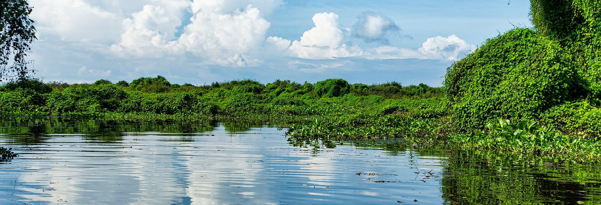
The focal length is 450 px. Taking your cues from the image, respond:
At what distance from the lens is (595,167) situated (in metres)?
9.04

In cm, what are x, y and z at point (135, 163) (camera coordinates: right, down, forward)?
(-333, 124, 916)

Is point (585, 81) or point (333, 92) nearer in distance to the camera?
point (585, 81)

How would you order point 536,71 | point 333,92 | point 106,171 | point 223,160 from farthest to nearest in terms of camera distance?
point 333,92
point 536,71
point 223,160
point 106,171

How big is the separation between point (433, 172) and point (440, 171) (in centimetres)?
22

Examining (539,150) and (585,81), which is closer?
(539,150)

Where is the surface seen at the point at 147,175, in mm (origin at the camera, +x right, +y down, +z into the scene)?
(-2596, 1236, 7665)

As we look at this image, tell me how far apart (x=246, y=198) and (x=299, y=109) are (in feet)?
99.1

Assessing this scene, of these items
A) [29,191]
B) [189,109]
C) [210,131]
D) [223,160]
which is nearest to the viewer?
[29,191]

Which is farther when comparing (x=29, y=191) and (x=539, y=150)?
(x=539, y=150)

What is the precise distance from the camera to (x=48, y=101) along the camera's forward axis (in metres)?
32.9

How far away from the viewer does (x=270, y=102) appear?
39924mm

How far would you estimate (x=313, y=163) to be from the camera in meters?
9.43

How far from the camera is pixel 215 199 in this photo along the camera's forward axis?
228 inches

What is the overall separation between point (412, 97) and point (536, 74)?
2531 centimetres

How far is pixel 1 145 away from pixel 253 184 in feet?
29.0

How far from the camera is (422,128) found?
1635cm

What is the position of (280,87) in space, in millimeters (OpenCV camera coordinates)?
(-2614, -1969, 58838)

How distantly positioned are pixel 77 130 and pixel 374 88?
43319mm

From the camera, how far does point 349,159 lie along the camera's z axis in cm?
1010

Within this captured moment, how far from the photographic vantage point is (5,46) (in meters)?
8.00

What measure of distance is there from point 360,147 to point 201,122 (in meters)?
15.6

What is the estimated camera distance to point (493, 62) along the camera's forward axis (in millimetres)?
14256
